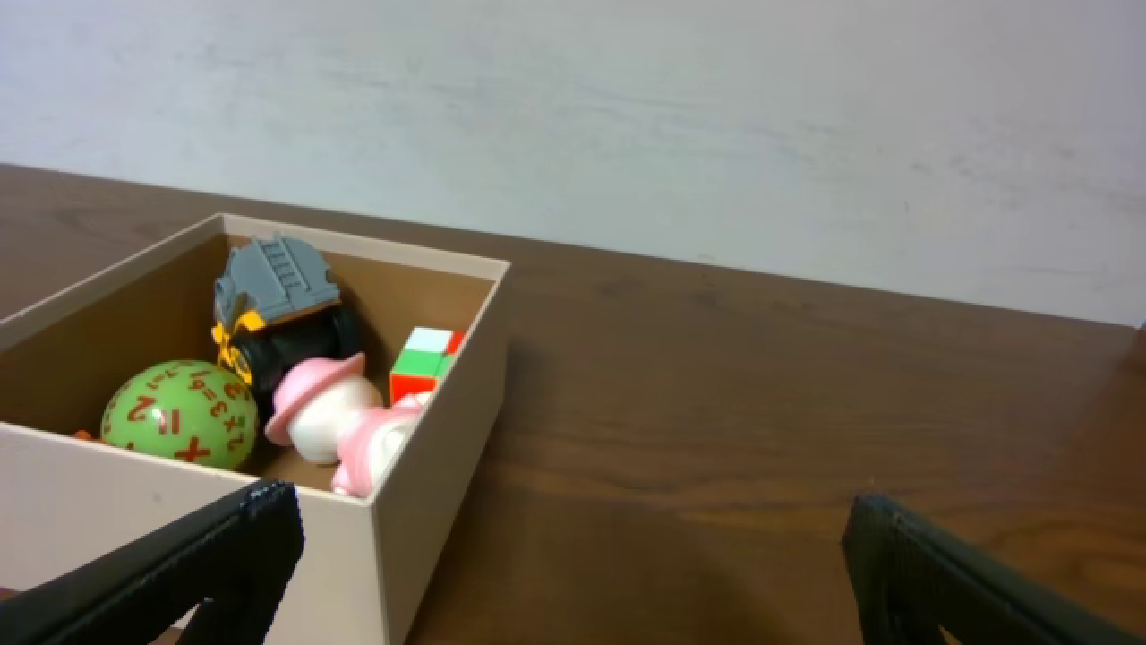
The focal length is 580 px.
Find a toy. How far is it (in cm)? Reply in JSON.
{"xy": [283, 319], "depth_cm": 28.8}
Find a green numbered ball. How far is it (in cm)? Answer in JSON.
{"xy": [181, 414], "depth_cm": 25.4}
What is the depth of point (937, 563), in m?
0.072
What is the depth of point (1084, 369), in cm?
50.6
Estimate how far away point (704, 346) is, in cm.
47.3
